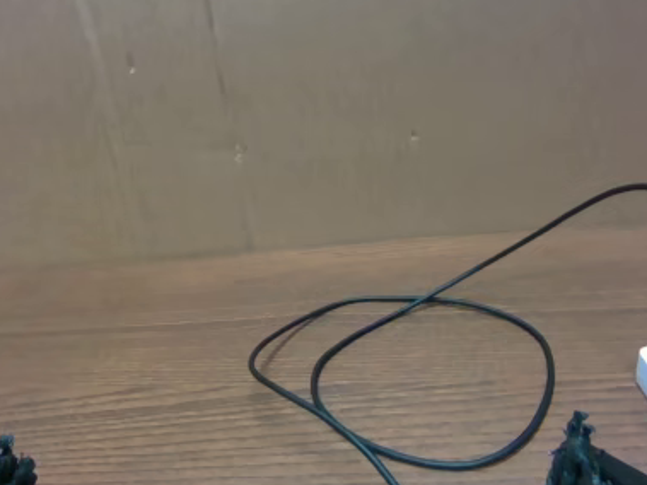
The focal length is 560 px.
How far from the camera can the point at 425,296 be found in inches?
19.71

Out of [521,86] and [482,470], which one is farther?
[521,86]

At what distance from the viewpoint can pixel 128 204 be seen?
65.5 cm

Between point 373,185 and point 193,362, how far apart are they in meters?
0.281

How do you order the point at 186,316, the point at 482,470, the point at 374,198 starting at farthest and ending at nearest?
the point at 374,198, the point at 186,316, the point at 482,470

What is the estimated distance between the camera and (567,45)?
1.784 feet

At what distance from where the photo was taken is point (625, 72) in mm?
548

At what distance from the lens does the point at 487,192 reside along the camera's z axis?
607 millimetres

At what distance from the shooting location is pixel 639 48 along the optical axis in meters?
0.539

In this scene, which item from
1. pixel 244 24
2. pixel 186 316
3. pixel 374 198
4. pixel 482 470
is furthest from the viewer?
pixel 374 198

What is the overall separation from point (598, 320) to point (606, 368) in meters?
0.062

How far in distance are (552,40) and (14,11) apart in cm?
55.5

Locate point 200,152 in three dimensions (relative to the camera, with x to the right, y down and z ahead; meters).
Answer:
(-0.140, -0.101, 0.622)

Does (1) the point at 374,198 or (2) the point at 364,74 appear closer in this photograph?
(2) the point at 364,74

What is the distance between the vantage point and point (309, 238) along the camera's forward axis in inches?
25.51

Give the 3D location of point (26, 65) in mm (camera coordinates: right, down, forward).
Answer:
(-335, -199, 604)

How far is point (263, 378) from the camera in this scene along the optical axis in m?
0.418

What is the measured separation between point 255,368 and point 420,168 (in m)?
0.292

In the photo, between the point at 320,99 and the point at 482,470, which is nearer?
the point at 482,470

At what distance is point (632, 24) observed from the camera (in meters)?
0.532

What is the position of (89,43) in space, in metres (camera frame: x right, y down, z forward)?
(-0.254, -0.216, 0.589)

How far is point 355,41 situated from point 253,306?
28.1 centimetres

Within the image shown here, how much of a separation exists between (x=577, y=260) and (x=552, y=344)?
143 millimetres
